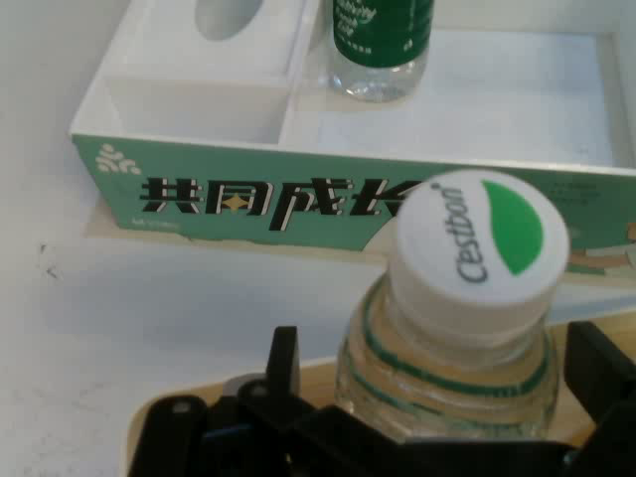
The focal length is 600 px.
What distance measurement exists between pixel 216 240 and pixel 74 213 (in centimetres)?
9.3

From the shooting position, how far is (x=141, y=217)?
13.60 inches

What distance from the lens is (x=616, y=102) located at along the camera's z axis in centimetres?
38.8

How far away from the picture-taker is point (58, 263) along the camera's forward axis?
1.150 feet

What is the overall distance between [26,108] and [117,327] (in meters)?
0.20

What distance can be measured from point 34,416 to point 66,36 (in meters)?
0.30

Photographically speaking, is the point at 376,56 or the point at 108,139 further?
the point at 376,56

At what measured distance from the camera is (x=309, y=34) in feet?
1.08

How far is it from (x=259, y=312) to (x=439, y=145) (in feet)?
0.51

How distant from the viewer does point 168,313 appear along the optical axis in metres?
0.33

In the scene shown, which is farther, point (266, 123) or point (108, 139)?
point (266, 123)

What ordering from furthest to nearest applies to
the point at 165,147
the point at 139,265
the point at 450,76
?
the point at 450,76 > the point at 139,265 > the point at 165,147

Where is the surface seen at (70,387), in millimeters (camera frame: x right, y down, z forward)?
(-126, 76, 308)

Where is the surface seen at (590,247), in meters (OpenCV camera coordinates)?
(0.137, 0.005, 0.306)

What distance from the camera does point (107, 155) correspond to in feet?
0.99

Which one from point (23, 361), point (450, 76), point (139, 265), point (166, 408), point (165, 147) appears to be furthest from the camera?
point (450, 76)

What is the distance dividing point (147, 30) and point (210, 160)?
9.8 centimetres

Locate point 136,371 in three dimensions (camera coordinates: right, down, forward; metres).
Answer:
(-0.094, 0.069, 0.311)

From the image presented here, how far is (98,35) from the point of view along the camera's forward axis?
1.522 ft

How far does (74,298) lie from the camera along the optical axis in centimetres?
33.7

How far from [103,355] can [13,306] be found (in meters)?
0.06

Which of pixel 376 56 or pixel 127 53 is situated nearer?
pixel 127 53

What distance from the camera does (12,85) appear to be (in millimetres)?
438
